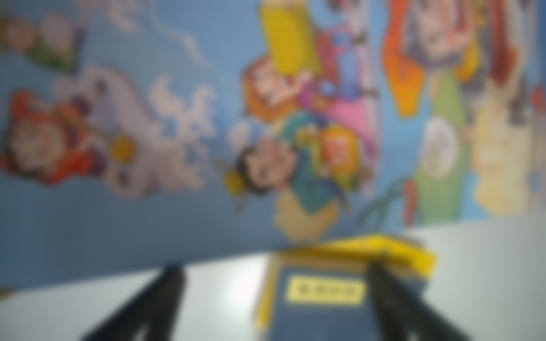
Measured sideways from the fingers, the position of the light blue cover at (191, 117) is 0.03 meters to the left.
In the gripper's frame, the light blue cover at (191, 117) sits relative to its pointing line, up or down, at 0.07 meters up.
